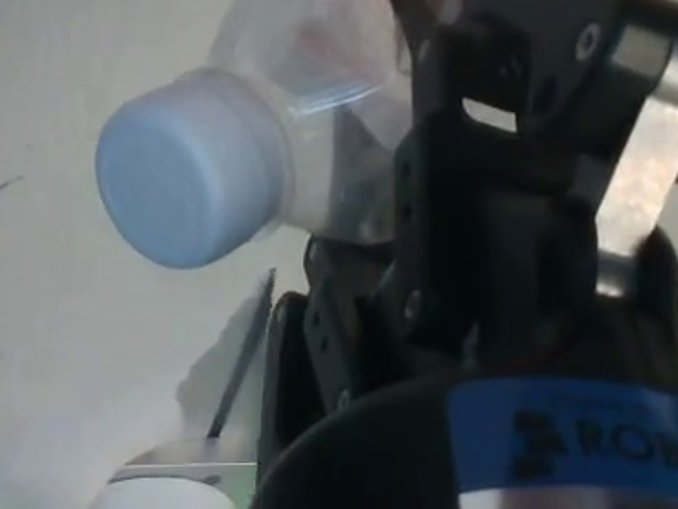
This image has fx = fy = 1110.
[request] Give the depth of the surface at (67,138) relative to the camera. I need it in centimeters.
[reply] 50.5 centimeters.
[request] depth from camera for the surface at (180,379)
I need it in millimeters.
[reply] 658 millimeters.
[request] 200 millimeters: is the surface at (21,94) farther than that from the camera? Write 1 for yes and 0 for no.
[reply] 1
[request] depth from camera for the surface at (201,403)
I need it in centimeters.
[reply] 67.9 centimeters.
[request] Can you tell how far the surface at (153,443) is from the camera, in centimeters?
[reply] 68.6 centimeters.
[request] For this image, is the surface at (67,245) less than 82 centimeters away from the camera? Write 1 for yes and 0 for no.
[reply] 1
